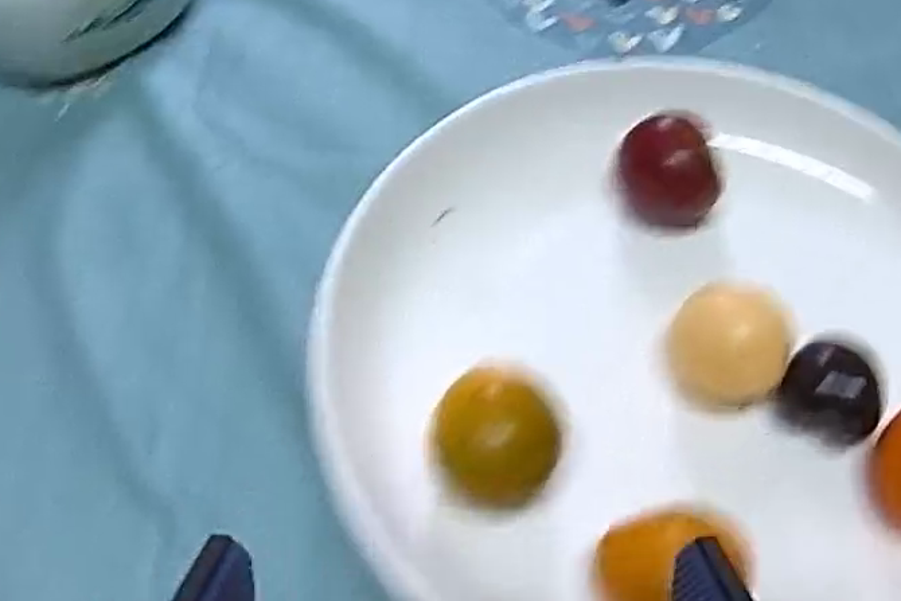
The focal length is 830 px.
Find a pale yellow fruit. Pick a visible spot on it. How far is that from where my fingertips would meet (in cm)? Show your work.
Where the fingertips would meet: pixel (457, 550), depth ~ 13.1 cm
Pale yellow fruit: pixel (729, 344), depth ~ 24.1 cm
Ahead = object depth - fingertip depth = 24.1 - 13.1 = 11.0 cm
Right of the fingertips ~ 8.2 cm
Down from the fingertips ~ -3.2 cm
Total distance = sqrt(ahead**2 + right**2 + down**2) = sqrt(11.0**2 + 8.2**2 + (-3.2)**2) = 14.1 cm
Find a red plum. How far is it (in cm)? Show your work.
Position in the image: (669, 170)
Edges: (647, 117), (685, 230)
Span in pixels = sqrt((685 - 647)**2 + (230 - 117)**2) = 119 px
Actual span ~ 4.3 cm
Distance from the camera = focal length * actual span / span in pixels = 830 * 4.3 / 119 = 30.0 cm
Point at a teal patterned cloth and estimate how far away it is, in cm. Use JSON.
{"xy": [137, 237], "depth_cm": 30.6}
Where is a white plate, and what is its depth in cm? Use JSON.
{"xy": [487, 237], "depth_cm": 29.7}
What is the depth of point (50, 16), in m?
0.332
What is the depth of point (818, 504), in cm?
24.0
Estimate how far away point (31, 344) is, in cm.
27.8
